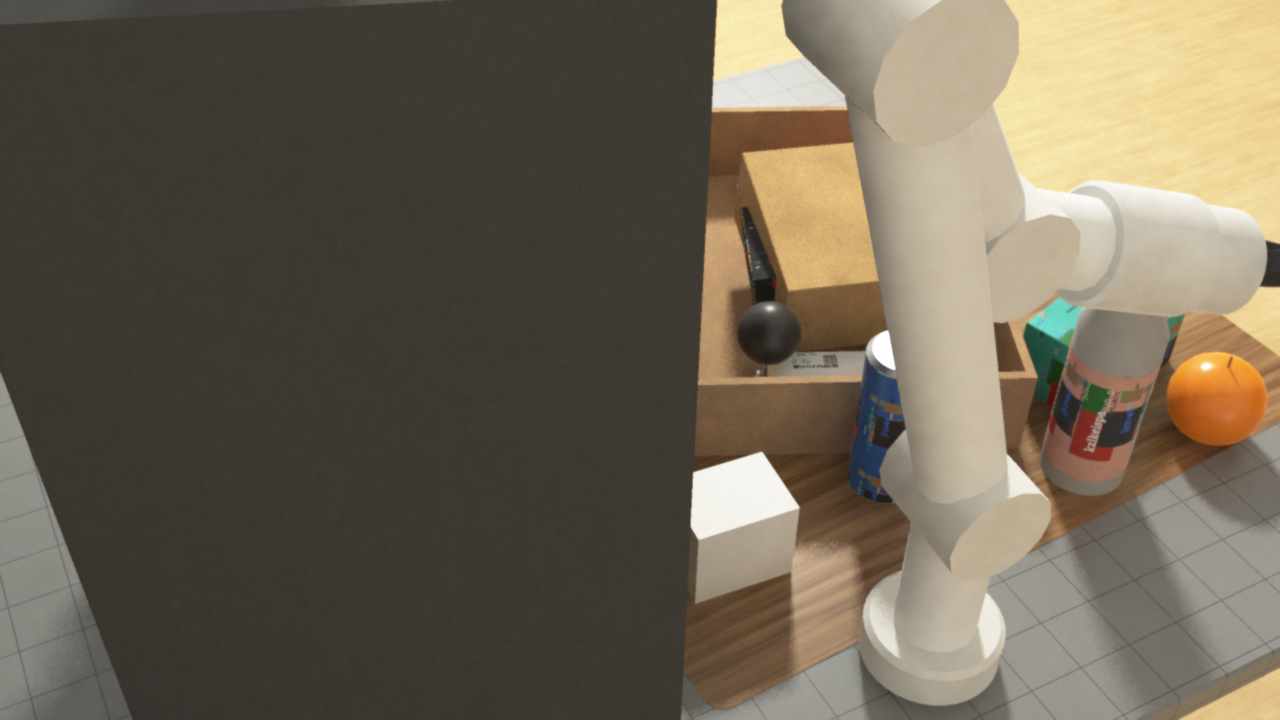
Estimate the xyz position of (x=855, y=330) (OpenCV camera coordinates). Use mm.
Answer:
(174, -24, 1183)

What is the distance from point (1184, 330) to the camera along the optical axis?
4.104 feet

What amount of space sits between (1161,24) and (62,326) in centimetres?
278.5

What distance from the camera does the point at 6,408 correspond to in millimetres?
1165

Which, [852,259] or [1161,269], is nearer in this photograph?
[1161,269]

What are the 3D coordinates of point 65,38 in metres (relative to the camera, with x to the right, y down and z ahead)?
(-0.203, -0.114, 0.518)

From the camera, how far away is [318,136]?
558 millimetres

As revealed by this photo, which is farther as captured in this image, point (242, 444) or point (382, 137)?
point (242, 444)

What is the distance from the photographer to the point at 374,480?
0.685m

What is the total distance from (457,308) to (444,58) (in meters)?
0.121

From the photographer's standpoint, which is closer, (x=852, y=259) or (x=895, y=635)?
(x=895, y=635)

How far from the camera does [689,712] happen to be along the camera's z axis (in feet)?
3.146

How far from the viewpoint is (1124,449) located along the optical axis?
1.079 metres

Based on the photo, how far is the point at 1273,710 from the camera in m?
1.742

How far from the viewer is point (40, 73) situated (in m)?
0.526

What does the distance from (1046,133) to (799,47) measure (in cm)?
214.3

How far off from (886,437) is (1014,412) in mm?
130

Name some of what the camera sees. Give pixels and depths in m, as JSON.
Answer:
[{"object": "bottle", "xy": [1102, 398], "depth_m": 1.042}, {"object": "box", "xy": [815, 240], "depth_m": 1.166}]
